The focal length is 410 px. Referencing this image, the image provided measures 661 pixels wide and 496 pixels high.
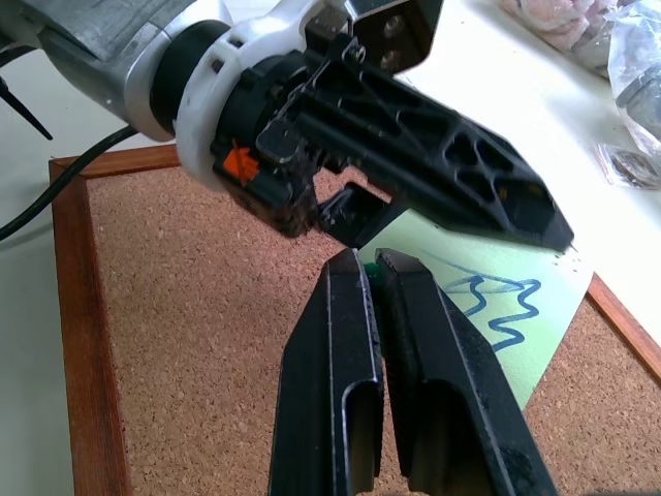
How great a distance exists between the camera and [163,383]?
0.571 ft

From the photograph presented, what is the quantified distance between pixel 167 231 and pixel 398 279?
0.577 ft

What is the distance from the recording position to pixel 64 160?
0.24 metres

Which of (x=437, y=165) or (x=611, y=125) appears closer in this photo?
(x=437, y=165)

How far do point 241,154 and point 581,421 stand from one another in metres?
0.21

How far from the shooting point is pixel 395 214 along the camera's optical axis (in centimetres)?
12.1

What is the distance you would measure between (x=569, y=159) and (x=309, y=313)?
34.0 centimetres

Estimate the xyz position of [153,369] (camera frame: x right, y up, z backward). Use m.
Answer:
(-0.075, -0.053, -0.177)

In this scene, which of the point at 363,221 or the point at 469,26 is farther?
the point at 469,26

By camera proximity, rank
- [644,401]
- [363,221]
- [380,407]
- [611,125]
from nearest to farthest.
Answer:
[380,407] → [363,221] → [644,401] → [611,125]

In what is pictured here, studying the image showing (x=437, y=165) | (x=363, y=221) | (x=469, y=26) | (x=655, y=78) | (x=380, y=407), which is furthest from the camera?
(x=469, y=26)

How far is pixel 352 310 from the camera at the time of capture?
0.07m

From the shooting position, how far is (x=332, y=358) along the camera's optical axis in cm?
6.2

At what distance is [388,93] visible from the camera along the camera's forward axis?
0.373 ft

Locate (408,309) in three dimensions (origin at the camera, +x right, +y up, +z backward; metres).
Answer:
(0.015, -0.011, -0.070)

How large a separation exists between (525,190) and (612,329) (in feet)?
0.62

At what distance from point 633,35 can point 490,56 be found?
0.395 feet

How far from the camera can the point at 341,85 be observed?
0.388ft

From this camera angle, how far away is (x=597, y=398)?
208 mm

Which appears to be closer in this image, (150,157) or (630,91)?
(150,157)

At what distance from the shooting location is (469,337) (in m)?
0.07

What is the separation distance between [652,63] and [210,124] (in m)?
0.37

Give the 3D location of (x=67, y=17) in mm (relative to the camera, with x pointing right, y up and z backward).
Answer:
(-78, 70, -121)
